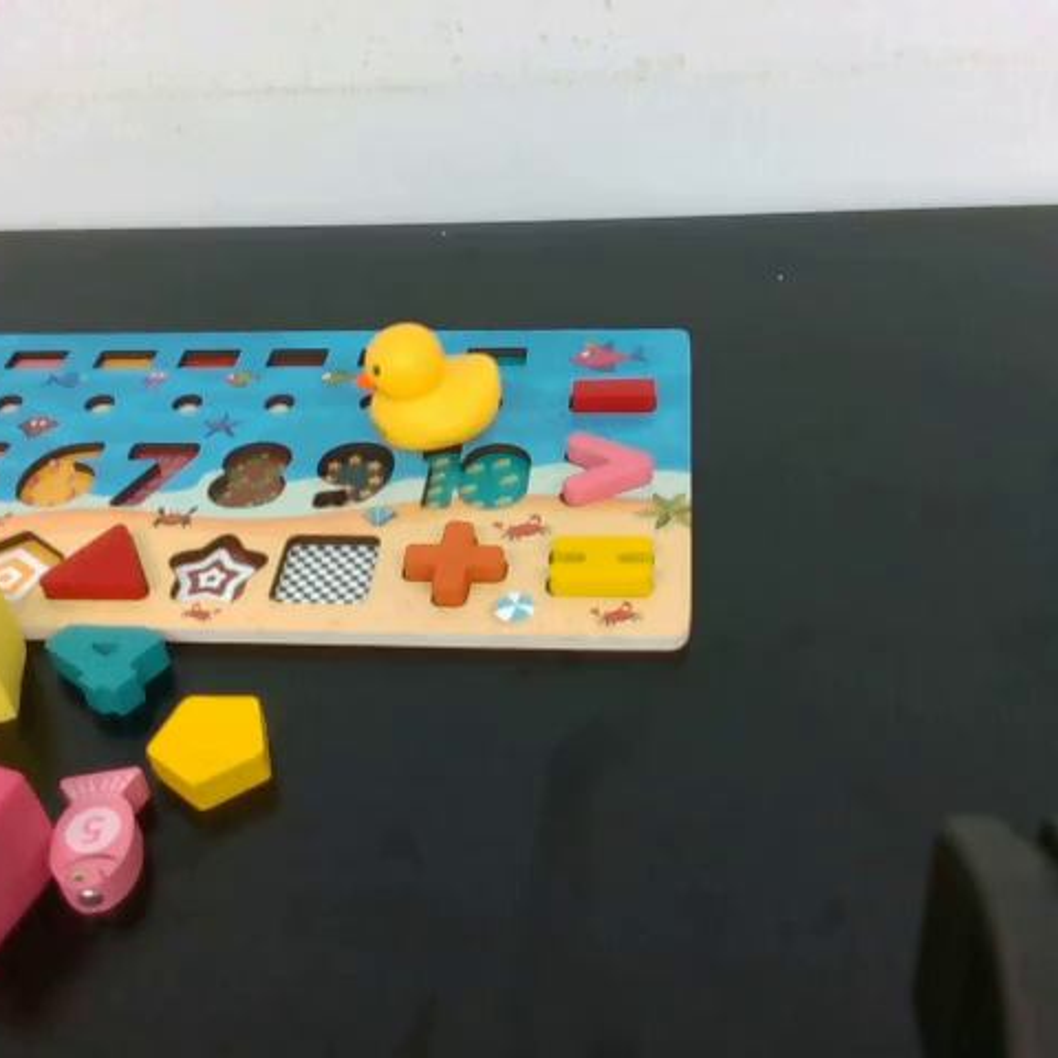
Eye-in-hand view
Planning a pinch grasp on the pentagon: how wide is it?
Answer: 30mm
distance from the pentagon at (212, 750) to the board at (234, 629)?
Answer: 56mm
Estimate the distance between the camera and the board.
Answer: 394mm
